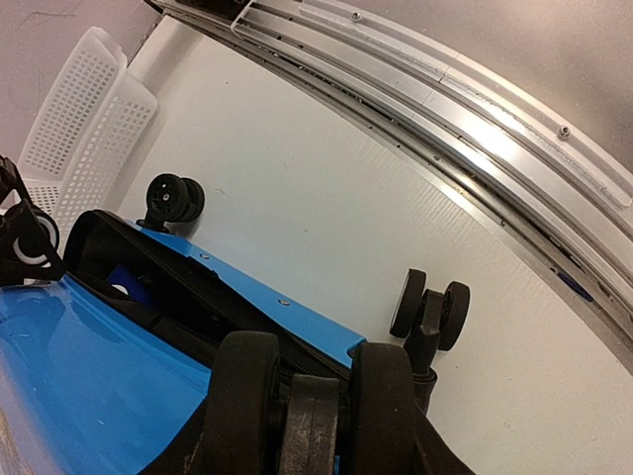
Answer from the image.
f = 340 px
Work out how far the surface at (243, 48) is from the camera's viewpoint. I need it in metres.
Maybe 0.402 m.
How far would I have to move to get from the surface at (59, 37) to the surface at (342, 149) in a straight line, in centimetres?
It comes to 56.0 cm.
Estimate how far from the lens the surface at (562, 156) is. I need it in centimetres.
Roughly 22.3 cm from the viewpoint.
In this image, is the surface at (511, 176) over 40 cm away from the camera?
No.
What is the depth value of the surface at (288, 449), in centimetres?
6.2 cm or so.
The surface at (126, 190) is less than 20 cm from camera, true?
No.
